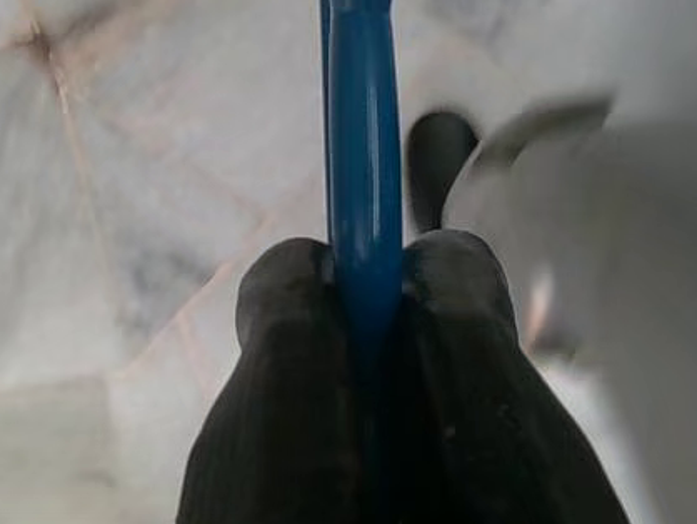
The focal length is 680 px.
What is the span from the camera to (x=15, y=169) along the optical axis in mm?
608

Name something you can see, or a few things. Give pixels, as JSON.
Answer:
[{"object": "blue hanger", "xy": [362, 97]}]

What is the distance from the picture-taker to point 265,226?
0.61 meters

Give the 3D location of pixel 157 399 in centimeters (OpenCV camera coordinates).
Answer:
(-18.5, 13.4, 65.0)

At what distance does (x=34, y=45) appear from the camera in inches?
23.05

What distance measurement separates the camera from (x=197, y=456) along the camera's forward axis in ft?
0.21

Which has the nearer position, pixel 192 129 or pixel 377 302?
pixel 377 302

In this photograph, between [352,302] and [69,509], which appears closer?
[352,302]

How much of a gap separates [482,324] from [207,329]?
1.916ft

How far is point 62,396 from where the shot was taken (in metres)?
0.65

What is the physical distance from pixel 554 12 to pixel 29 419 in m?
0.62

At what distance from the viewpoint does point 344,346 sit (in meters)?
0.07

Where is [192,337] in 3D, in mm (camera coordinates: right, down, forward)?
(-148, 72, 637)

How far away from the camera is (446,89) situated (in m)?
0.59

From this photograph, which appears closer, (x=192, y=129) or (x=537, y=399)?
(x=537, y=399)

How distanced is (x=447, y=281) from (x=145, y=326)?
0.59 m

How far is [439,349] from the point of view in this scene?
0.07 m

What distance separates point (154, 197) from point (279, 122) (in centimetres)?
13.4
